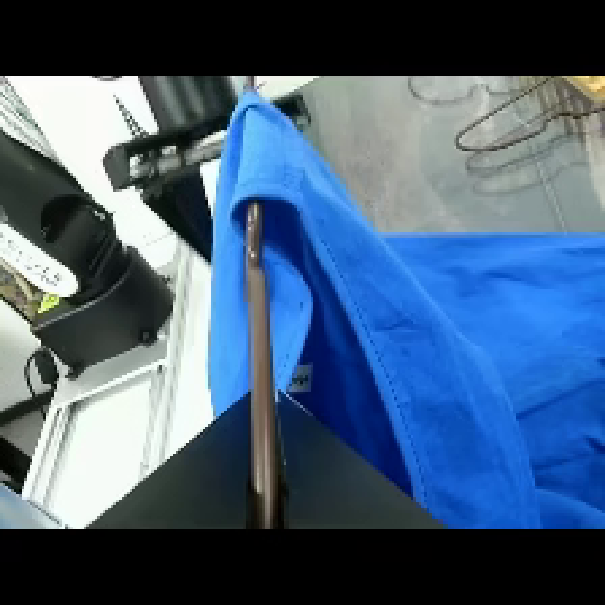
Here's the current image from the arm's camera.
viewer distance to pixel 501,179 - 60.2 cm
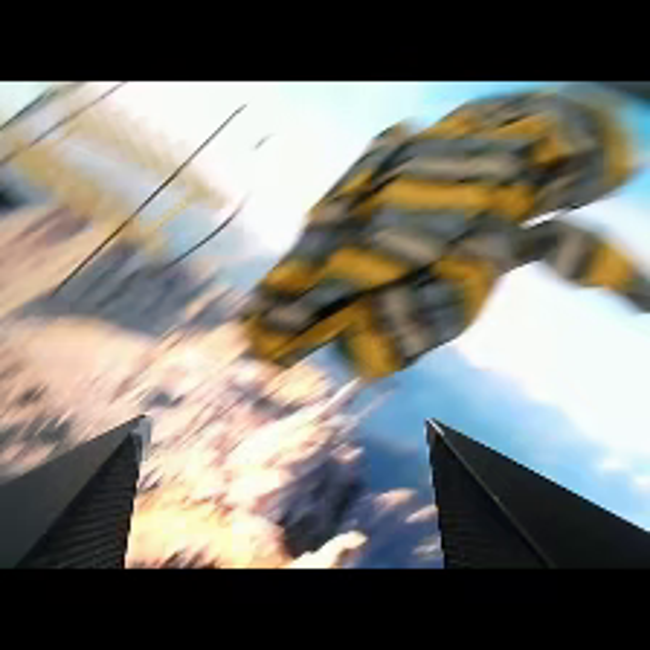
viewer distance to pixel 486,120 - 78.4 cm
